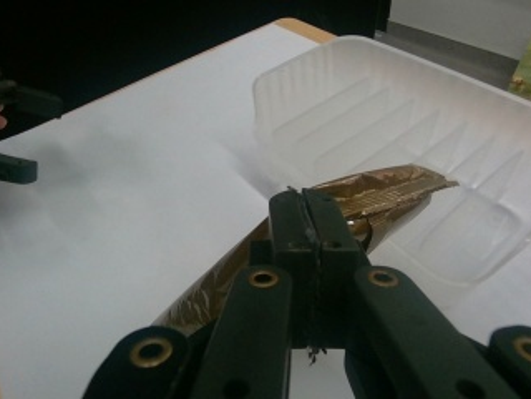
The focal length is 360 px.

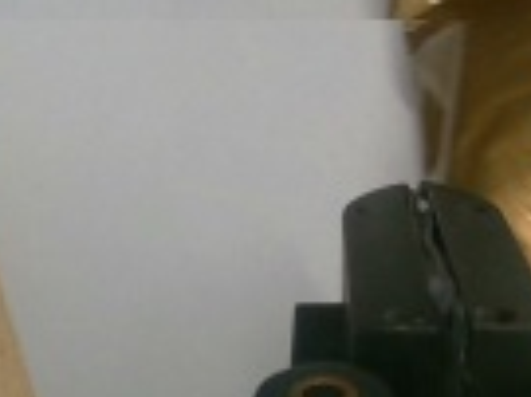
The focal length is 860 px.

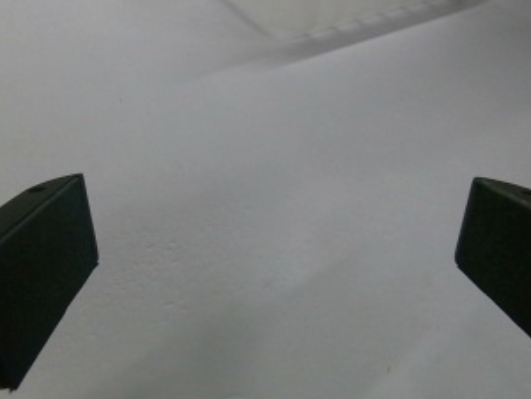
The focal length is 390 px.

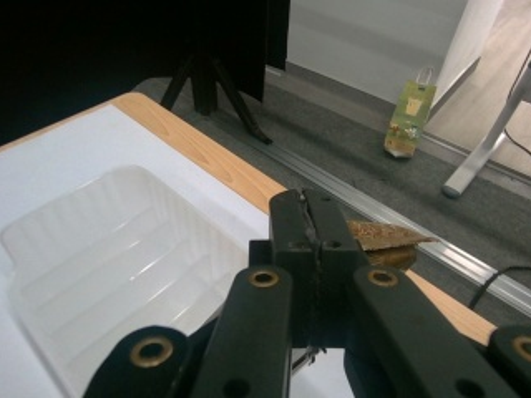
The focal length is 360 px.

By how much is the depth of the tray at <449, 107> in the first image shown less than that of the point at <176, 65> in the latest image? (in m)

1.207 m

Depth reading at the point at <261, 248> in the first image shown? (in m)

About 0.093 m

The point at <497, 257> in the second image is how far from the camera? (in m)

About 0.088 m

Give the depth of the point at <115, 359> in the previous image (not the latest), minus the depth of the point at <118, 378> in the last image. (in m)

0.083 m

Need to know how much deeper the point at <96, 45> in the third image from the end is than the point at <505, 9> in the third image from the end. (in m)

About 0.068 m

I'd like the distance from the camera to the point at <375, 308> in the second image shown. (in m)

About 0.082 m

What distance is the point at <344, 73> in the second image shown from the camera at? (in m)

About 0.188 m

